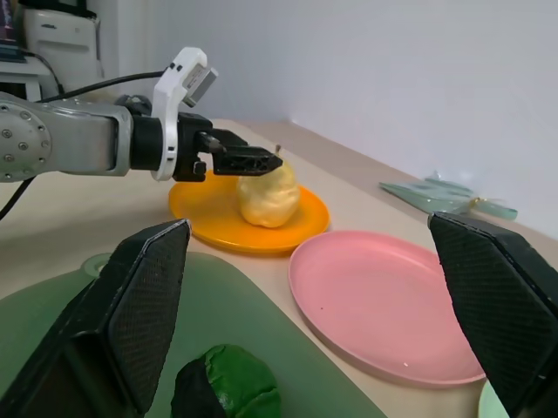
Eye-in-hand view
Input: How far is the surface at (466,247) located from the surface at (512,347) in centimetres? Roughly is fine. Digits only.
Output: 2
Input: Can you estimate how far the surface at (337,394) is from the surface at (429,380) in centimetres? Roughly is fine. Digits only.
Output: 7
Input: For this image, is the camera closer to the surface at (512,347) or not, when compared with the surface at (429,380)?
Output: yes
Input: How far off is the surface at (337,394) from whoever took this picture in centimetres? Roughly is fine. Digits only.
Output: 23
